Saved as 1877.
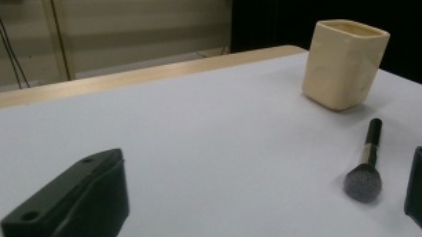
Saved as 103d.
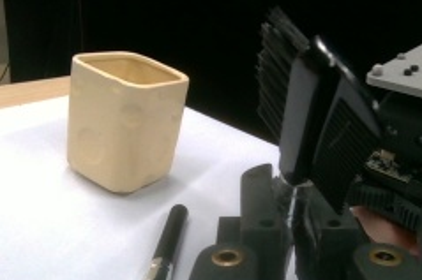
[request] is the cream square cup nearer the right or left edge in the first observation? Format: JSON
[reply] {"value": "right"}
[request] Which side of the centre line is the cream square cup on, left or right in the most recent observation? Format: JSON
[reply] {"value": "left"}
